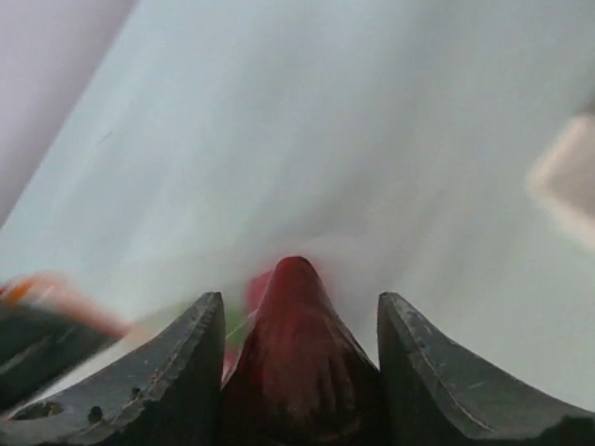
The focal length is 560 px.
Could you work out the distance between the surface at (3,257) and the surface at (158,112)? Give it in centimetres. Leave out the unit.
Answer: 28.0
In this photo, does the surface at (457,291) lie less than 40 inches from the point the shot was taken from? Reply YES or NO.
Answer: YES
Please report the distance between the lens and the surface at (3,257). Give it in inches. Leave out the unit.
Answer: 28.7
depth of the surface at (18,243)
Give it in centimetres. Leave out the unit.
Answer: 72.6
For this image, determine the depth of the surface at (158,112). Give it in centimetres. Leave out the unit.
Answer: 69.9
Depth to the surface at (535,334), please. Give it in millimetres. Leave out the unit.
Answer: 421
